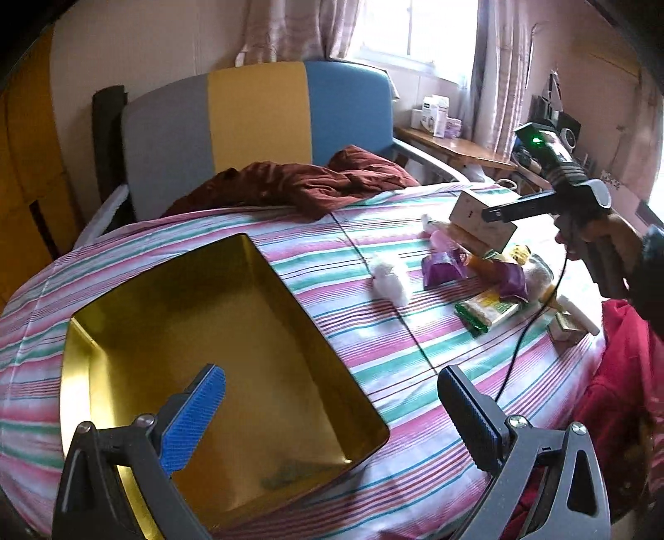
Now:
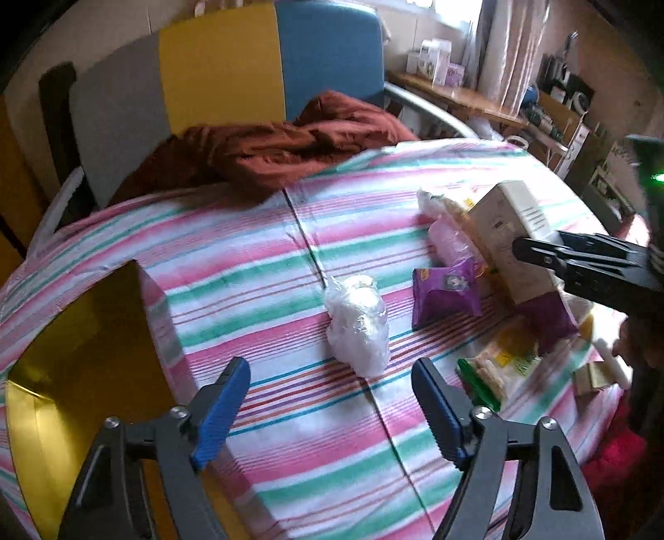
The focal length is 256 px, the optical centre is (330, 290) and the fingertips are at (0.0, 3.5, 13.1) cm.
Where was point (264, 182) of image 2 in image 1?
[323, 205]
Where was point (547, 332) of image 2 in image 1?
[516, 290]
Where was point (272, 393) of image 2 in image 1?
[340, 317]
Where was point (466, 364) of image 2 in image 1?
[460, 306]
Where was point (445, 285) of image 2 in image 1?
[442, 260]
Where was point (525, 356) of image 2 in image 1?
[502, 302]
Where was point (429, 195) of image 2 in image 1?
[430, 219]
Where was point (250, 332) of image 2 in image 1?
[322, 285]
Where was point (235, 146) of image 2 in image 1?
[298, 179]
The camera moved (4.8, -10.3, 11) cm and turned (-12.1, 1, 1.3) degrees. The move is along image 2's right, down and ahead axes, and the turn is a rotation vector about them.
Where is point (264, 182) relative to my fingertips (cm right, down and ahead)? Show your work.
In image 1: (323, 205)
Lens distortion: too large to triangulate
Depth by eye ≈ 25.5 cm
Right of the camera ≈ -7.1 cm
Down from the camera ≈ -11.7 cm
Offset = (right, down, depth) - fingertips = (-7.1, -11.7, 25.5) - (0.0, 3.5, 13.1) = (-7.1, -15.2, 12.4) cm
If I closed now, would that point be between the fingertips? no
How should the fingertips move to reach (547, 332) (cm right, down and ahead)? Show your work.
In image 1: (516, 290)
Lens distortion: too large to triangulate
Depth by eye ≈ 16.8 cm
Right of the camera ≈ 19.7 cm
Down from the camera ≈ 3.8 cm
Offset = (right, down, depth) - fingertips = (19.7, 3.8, 16.8) - (0.0, 3.5, 13.1) = (19.7, 0.3, 3.7) cm
If I closed now, would that point be between the fingertips? no
